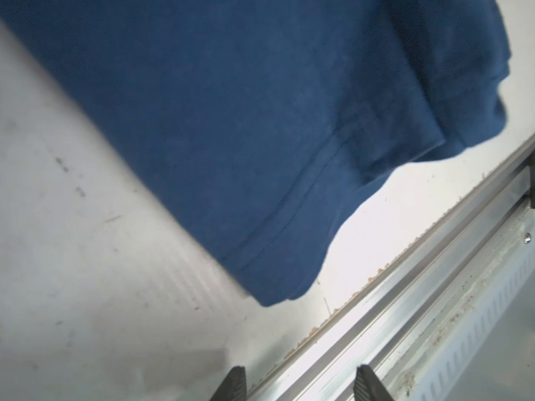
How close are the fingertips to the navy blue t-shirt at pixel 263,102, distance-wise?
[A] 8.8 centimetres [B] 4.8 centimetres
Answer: A
